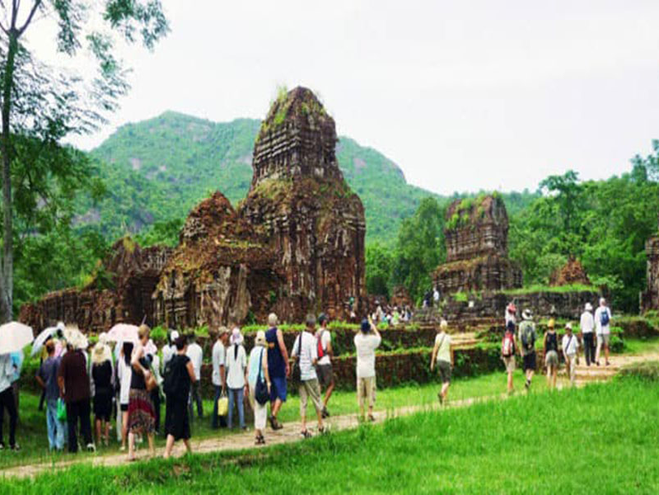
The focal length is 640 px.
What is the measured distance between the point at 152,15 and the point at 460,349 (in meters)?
10.1

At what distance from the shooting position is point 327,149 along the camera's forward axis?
22910mm

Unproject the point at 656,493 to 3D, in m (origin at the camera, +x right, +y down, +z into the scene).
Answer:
(2.80, 2.10, 5.55)

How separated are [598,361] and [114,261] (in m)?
15.7

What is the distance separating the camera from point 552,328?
39.1ft

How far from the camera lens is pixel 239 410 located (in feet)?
31.3

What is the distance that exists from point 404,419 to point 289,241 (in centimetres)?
1295

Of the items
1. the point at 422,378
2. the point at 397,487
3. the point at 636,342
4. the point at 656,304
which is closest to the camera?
the point at 397,487

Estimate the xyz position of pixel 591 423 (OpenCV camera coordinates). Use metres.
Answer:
(3.20, 2.16, 7.95)

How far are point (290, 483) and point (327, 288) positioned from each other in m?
15.1

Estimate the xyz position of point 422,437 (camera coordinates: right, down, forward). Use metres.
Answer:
(1.09, 2.22, 7.55)

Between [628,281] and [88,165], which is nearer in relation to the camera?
[88,165]

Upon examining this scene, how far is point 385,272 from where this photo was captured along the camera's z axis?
56.5 meters

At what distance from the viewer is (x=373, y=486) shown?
6.01m

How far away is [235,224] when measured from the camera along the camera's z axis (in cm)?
1624

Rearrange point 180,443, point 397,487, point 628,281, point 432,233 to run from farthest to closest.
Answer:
point 432,233
point 628,281
point 180,443
point 397,487

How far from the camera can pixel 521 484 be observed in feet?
19.0

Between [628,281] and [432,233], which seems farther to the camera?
[432,233]

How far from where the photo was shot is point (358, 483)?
20.0 ft

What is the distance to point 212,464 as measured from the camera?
6.41m

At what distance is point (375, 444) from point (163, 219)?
60818mm

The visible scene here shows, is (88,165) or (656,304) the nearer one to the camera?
(88,165)

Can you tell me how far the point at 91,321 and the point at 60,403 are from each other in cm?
1342
